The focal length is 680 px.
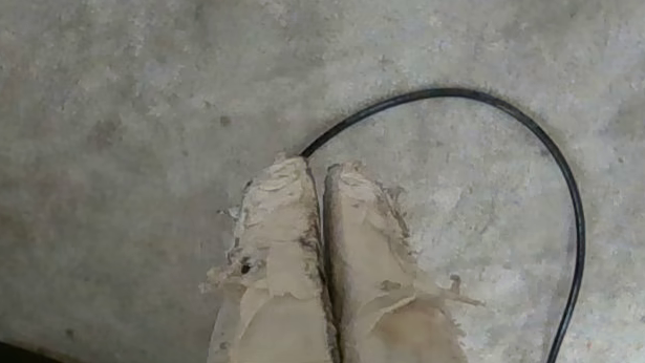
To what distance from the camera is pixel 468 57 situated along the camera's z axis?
0.439 meters

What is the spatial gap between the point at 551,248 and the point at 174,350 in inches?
11.27

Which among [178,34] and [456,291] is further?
[456,291]

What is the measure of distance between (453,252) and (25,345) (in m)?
0.330

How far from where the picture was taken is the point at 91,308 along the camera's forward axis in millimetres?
487

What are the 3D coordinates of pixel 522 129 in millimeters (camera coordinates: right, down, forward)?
(130, -33, 458)

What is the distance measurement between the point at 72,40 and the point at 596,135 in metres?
0.345

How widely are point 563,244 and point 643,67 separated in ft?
0.417

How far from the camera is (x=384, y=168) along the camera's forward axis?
463 mm

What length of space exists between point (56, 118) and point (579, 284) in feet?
1.241

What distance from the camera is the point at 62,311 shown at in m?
0.487

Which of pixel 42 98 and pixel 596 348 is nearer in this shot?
pixel 42 98

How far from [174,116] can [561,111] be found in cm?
25.2

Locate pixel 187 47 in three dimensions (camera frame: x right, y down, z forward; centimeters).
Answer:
(-8.6, -8.4, 42.7)

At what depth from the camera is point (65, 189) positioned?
1.489ft

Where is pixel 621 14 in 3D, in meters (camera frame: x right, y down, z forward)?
(0.181, -0.101, 0.436)

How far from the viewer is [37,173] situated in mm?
448

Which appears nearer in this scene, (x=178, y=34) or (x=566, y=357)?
(x=178, y=34)

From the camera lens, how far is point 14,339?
0.493 m

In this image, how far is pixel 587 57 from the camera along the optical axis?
444 millimetres

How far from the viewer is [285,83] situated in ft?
1.437
